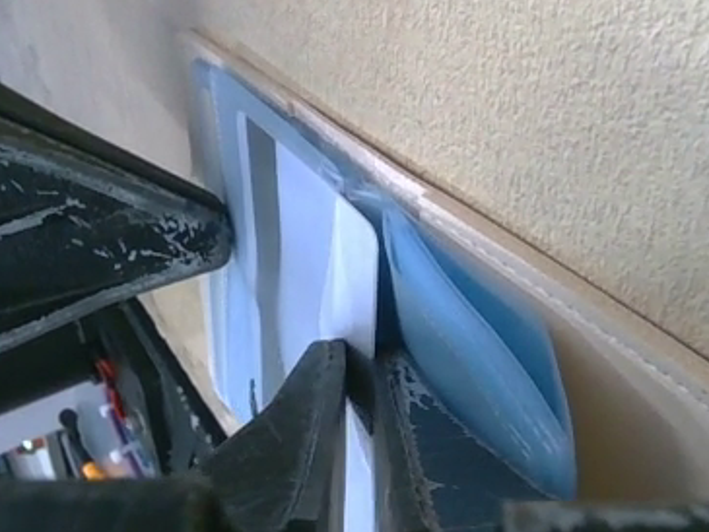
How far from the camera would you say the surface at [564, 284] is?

Depth: 4.1 inches.

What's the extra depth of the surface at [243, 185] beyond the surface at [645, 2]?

Just about 4.0 inches.

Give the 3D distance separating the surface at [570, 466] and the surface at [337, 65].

Estimated: 2.8 inches.

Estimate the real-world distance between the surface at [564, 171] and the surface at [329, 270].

~2.6 inches

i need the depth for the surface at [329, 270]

6.1 inches, roughly.

